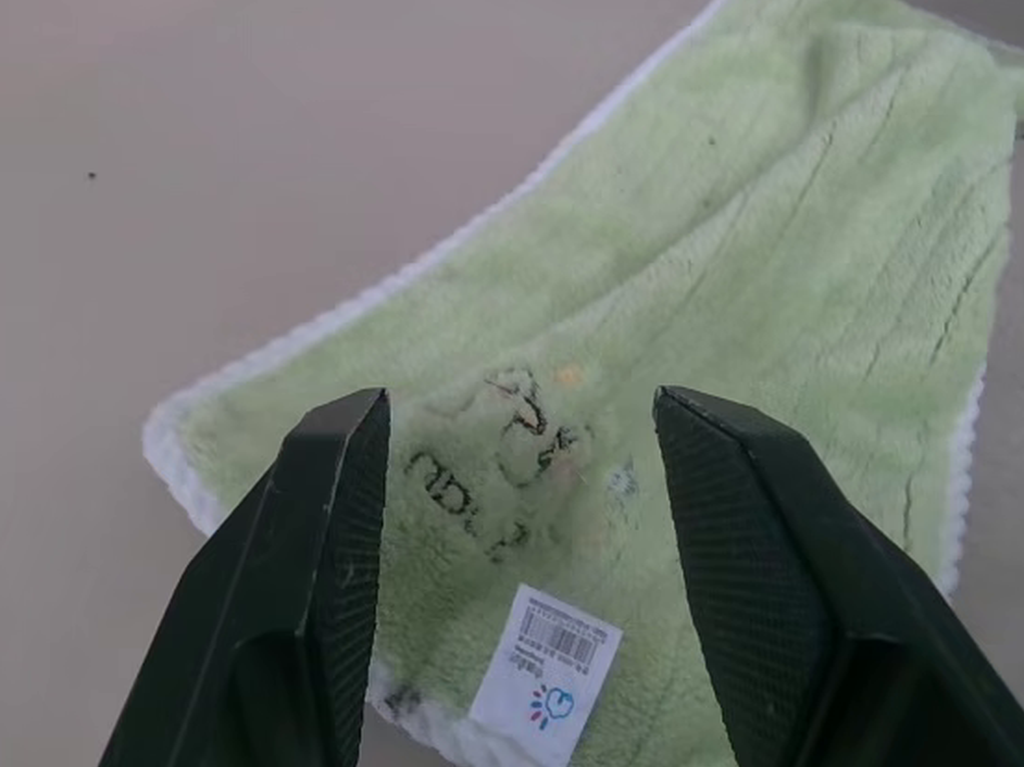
How wide is the white label, for grasping purposes? Answer: 2.0 centimetres
Find the depth of the white label. Answer: 13.3 centimetres
